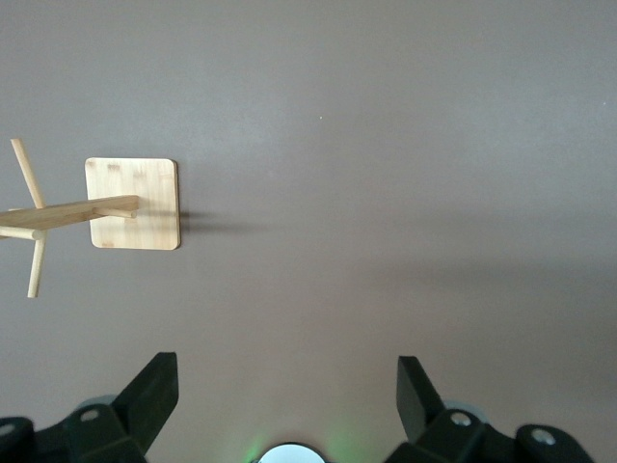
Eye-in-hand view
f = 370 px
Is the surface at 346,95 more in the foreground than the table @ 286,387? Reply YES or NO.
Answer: YES.
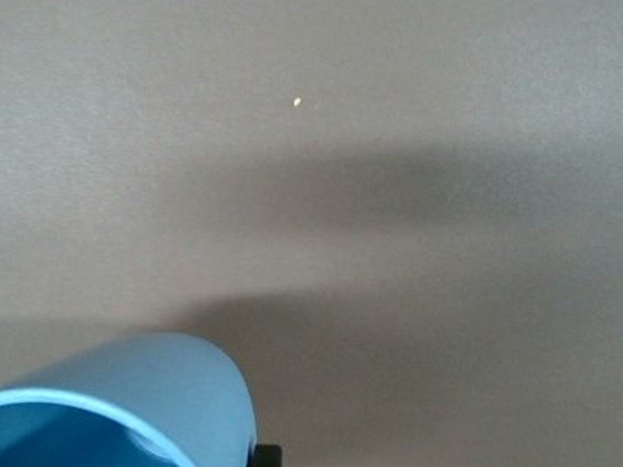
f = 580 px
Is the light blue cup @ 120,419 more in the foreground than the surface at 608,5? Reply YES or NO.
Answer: YES.
